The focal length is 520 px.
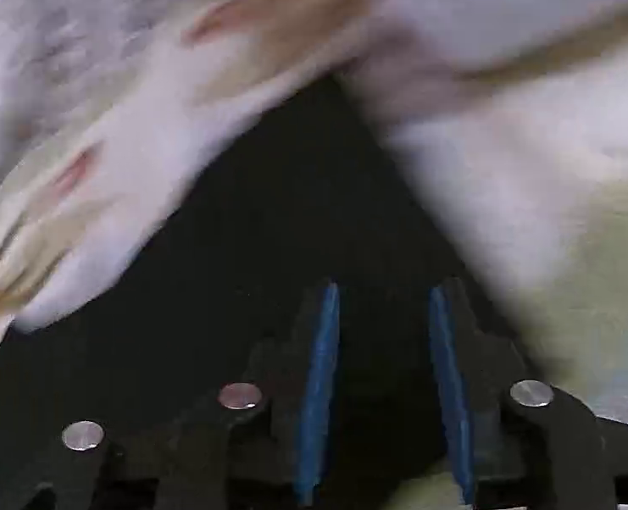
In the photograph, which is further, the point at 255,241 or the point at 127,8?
the point at 127,8

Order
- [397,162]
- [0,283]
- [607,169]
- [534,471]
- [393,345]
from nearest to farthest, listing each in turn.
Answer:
[534,471]
[607,169]
[393,345]
[397,162]
[0,283]

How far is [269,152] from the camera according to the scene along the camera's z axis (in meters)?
0.224

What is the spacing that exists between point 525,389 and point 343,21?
0.255 metres

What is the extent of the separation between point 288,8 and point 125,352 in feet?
0.771

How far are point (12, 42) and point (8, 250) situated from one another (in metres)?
0.187

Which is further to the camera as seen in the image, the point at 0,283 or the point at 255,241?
the point at 0,283

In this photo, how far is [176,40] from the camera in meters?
0.351

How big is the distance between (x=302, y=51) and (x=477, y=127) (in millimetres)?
137

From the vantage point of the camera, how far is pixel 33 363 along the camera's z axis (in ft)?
0.917

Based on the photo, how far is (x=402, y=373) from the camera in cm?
16.9

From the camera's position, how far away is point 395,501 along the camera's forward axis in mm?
159

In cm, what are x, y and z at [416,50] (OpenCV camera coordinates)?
(4.9, -9.9, 23.4)

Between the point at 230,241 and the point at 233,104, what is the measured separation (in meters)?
0.103

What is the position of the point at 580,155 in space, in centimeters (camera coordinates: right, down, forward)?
(8.7, -3.1, 15.3)

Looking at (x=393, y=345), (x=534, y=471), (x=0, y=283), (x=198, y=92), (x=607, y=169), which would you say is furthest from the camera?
(x=0, y=283)

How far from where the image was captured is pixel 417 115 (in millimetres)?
214

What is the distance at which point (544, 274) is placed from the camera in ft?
0.500

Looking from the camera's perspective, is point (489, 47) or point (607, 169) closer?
point (607, 169)

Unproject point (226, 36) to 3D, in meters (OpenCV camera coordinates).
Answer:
(-0.062, -0.144, 0.322)

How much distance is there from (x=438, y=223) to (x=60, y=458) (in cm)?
14.6

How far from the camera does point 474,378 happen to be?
0.086m

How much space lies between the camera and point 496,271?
6.43 inches
